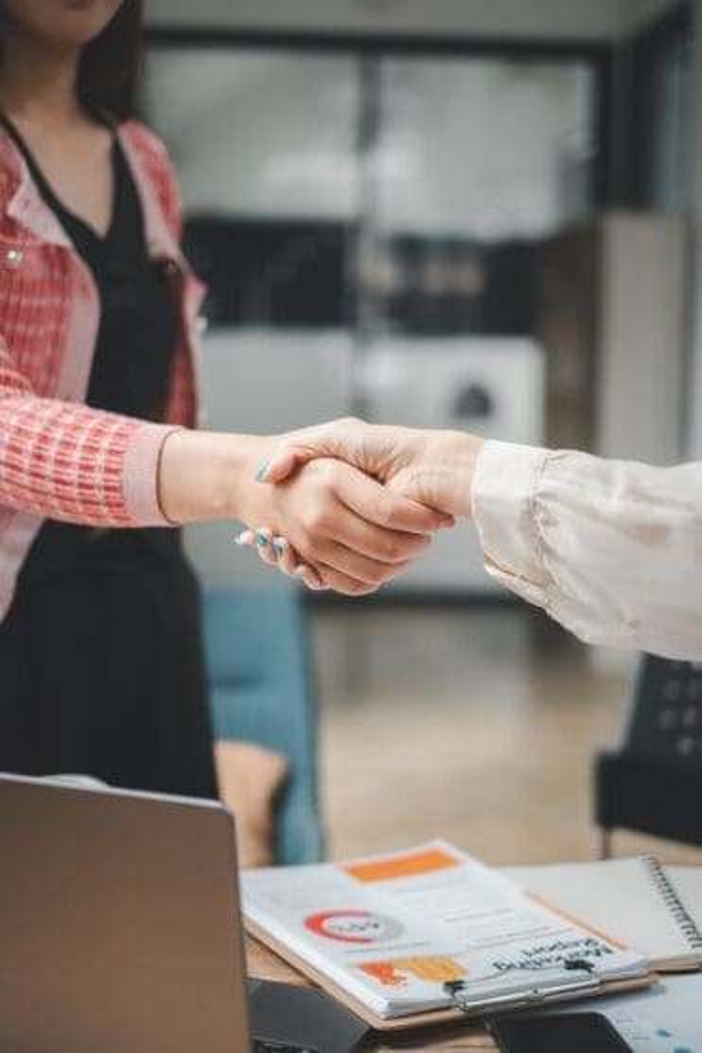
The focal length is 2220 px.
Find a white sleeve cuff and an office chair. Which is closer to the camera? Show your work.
White sleeve cuff: pixel (509, 515), depth ≈ 144.0 cm
Office chair: pixel (267, 698), depth ≈ 320.0 cm
Depths: 144.0 < 320.0
Closer to the camera: white sleeve cuff
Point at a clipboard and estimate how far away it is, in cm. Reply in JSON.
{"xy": [460, 993], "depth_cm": 146.7}
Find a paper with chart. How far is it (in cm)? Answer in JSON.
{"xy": [424, 929], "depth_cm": 157.4}
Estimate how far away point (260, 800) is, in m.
2.828
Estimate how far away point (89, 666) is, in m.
1.810
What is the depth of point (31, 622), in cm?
177.1
